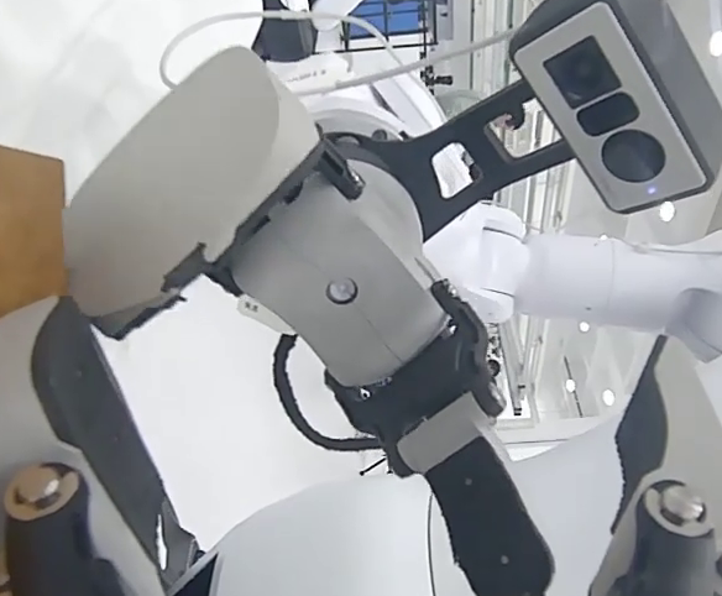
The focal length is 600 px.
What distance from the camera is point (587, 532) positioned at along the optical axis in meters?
0.40

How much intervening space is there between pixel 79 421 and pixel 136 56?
31.0 cm

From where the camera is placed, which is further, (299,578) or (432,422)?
(299,578)

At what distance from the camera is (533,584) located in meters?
0.14

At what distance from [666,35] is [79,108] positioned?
9.53 inches

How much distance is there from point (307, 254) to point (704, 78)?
0.414 feet

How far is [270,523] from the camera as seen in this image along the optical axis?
50.1 centimetres

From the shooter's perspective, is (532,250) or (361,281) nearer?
(361,281)

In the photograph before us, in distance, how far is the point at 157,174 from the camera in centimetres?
12.1

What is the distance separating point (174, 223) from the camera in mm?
125

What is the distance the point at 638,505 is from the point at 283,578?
41.9 centimetres

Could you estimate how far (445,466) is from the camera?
16.0cm

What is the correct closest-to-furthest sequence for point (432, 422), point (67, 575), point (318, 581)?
point (67, 575)
point (432, 422)
point (318, 581)

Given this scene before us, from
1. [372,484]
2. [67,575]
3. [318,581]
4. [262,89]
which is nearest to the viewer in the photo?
[67,575]

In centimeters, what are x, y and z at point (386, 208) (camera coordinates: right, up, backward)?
(0.8, 2.8, -18.6)

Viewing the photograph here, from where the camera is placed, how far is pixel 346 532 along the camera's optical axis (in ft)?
1.50

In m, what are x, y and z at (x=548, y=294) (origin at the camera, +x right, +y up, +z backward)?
(0.197, 0.003, -0.617)

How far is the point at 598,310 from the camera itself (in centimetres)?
61.2

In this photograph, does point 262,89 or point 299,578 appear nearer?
point 262,89

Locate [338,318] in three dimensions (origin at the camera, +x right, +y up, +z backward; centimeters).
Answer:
(-0.6, -0.6, -17.3)

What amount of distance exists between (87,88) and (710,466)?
0.29 m

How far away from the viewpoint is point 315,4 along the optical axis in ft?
8.96
